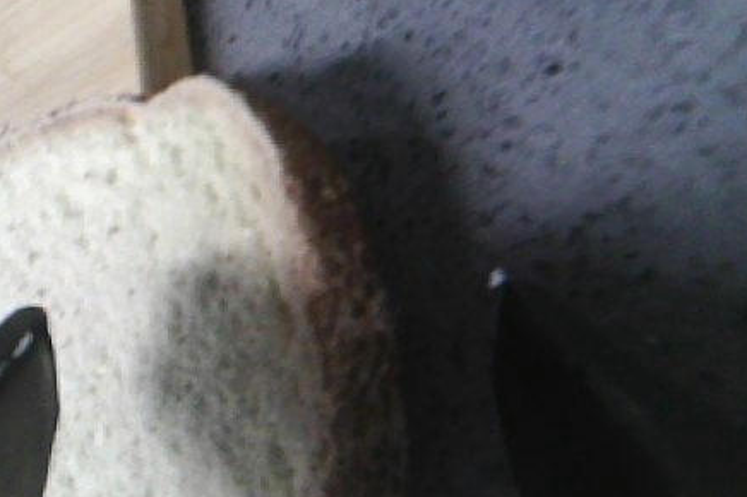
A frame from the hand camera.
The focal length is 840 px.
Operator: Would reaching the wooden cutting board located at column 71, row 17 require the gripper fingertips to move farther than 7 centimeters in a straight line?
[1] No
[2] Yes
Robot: 2
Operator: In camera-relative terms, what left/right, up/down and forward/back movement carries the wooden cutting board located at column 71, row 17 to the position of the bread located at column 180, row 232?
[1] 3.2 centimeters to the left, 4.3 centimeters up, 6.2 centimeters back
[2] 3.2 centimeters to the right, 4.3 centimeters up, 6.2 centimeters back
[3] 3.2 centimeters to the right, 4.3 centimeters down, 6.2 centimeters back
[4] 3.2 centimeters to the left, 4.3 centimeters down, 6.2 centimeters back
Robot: 3
